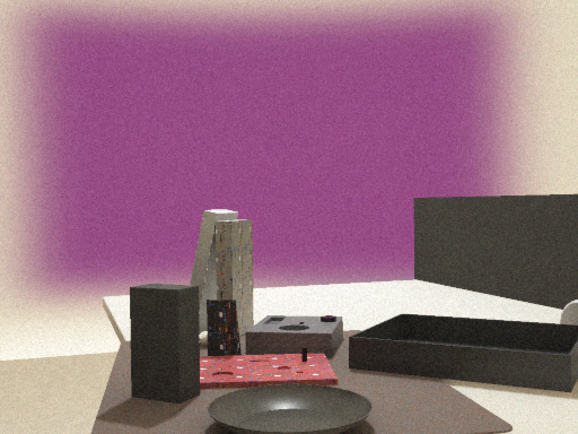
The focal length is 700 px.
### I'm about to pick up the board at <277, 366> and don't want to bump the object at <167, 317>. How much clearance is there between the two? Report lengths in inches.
0.7 inches.

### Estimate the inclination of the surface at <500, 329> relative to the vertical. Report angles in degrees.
0°.

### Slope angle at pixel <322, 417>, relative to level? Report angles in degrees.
1°.

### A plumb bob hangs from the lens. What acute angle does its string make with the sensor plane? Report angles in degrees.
1°.

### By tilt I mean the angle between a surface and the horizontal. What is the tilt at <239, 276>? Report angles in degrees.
90°.

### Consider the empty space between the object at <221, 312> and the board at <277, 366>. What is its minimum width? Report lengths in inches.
0.4 inches.

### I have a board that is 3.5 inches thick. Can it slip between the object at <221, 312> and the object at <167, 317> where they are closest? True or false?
True.

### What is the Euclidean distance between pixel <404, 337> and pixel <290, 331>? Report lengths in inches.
8.9 inches.

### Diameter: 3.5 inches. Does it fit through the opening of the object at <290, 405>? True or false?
True.

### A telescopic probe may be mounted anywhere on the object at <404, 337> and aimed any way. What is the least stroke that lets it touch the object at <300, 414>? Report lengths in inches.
7.1 inches.

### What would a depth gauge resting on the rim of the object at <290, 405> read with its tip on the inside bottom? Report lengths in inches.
0.8 inches.

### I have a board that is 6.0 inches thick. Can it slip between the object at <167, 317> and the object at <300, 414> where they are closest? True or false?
False.

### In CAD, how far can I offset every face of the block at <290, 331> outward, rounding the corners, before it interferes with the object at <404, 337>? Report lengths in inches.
2.1 inches.

